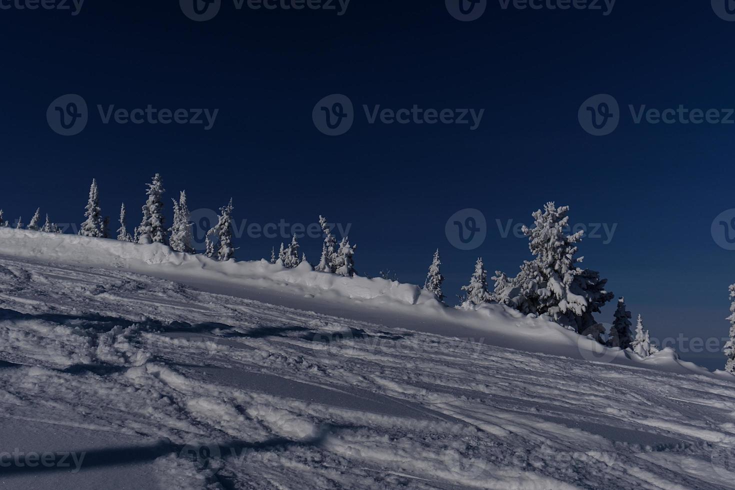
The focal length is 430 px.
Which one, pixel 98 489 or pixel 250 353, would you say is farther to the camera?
pixel 250 353

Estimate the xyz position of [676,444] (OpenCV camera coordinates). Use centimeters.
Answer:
(314, 203, 441)

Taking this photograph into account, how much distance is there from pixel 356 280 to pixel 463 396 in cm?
807

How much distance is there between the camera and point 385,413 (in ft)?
13.8

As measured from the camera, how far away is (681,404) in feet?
20.8

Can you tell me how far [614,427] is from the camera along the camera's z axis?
15.5 ft

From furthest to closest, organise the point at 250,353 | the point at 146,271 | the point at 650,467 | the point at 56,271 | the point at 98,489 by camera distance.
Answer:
the point at 146,271, the point at 56,271, the point at 250,353, the point at 650,467, the point at 98,489

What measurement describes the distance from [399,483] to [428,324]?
7882mm

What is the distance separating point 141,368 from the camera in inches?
175

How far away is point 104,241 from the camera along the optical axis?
14.8 metres

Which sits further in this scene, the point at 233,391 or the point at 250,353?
the point at 250,353

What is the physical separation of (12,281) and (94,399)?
7.14 metres

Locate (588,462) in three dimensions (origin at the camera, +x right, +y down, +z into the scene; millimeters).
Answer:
(1857, 1828, 3643)

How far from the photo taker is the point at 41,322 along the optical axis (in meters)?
5.68

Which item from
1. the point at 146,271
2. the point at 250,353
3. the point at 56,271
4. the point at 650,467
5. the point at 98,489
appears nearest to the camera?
the point at 98,489

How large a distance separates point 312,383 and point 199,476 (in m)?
2.12

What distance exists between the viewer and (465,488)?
3062 millimetres

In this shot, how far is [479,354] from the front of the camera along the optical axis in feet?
26.5

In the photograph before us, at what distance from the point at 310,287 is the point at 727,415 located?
31.9 ft

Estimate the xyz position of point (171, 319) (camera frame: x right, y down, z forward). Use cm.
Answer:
(-324, 123, 716)

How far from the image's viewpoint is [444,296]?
44.8 metres

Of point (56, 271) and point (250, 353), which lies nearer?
point (250, 353)

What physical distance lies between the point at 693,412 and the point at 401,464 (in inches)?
197
